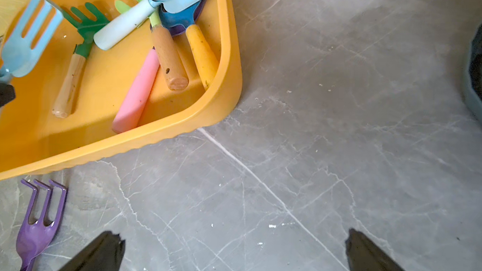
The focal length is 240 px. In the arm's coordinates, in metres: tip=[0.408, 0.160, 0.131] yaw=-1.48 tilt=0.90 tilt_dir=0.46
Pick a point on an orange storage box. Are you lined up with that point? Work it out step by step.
Orange storage box: pixel (38, 144)
Where the gripper would land if it went straight down: (285, 222)
Gap right in the picture ≈ -0.351 m
Gap up in the picture ≈ 0.087 m
Picture right, in the arm's axes = (cos(yaw), sin(yaw)) = (cos(-1.48), sin(-1.48)) = (0.091, -0.996)
Picture up, in the arm's axes = (-sin(yaw), cos(yaw)) = (0.996, 0.091)
Move = gap right · picture right + gap up · picture up = -0.351 · (0.091, -0.996) + 0.087 · (0.996, 0.091) = (0.055, 0.358) m
New position = tip + move = (0.408, 0.160) + (0.055, 0.358) = (0.463, 0.518) m
Distance to move = √(0.055² + 0.358²) = 0.362 m
Lined up (within 0.02 m)? 0.362 ≥ 0.02, so no
